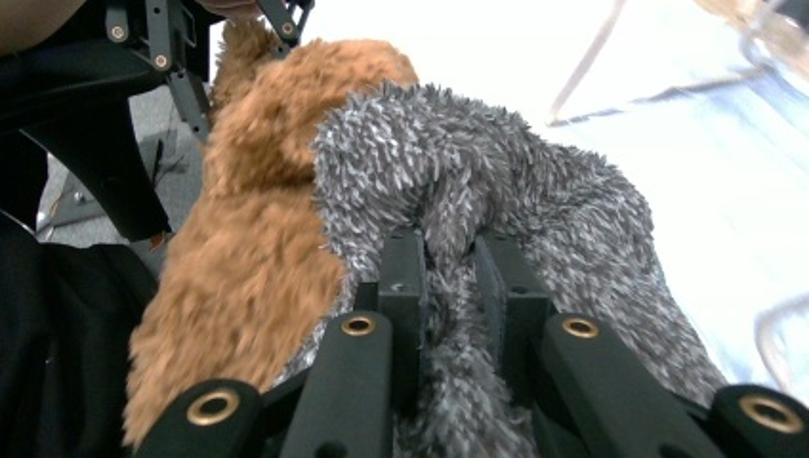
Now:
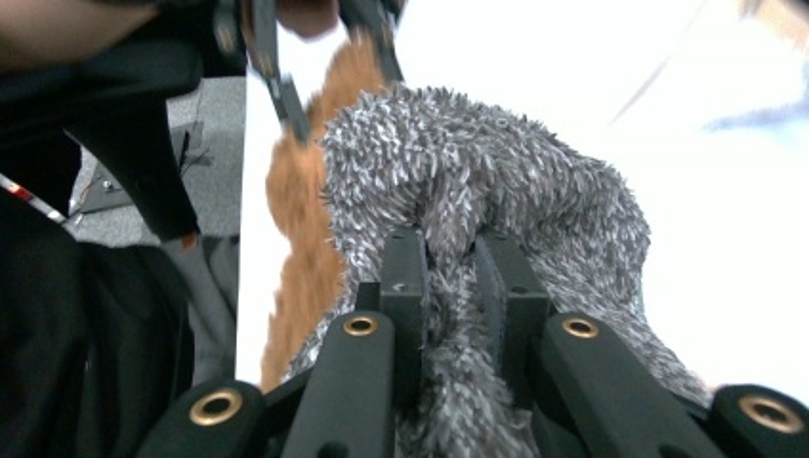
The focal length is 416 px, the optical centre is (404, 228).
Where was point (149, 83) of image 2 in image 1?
[108, 77]
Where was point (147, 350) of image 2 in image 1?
[113, 344]
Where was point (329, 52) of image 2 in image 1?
hidden
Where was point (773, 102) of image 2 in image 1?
[717, 74]
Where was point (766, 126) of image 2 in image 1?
[711, 97]
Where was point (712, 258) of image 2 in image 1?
[663, 221]
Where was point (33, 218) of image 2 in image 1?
out of view
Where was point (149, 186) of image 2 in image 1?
[115, 186]
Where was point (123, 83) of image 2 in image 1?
[80, 79]
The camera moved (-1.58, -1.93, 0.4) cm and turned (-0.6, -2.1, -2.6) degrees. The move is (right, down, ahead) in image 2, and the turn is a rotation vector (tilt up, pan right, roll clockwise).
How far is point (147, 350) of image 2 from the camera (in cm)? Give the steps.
Match in image 1: (113, 344)
Lens distortion: small
Corrected for the turn = (113, 344) rotated by (0.6, 2.1, 2.6) degrees = (131, 324)
Shift in y = 324 - 350 = -26 px
Pixels from centre = 324 - 228 = 96 px
Depth = (focal length × move down - pixels from centre × move ahead) / shift = (416 × (-1.93) - 96 × 0.4) / (-26) = (-802.88 - 38.4) / (-26) = -841.28 / (-26) = 32.4 cm
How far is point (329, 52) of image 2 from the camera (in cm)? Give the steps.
Match in image 1: hidden, so can't triangulate
Depth ≈ 45.0 cm
